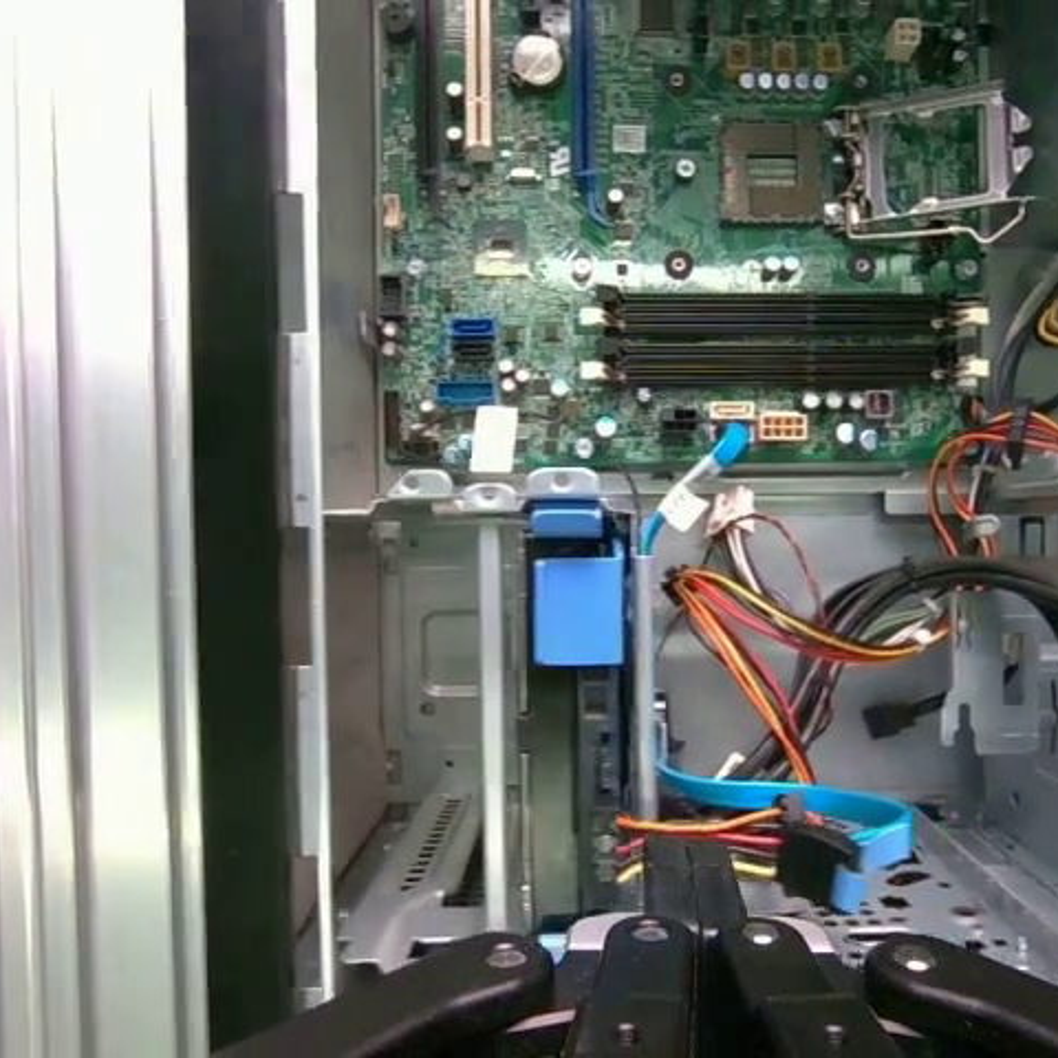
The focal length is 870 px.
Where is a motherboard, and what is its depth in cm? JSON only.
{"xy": [671, 221], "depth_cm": 35.5}
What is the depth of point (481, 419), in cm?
29.7
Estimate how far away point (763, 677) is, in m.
0.303
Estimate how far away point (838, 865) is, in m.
0.171
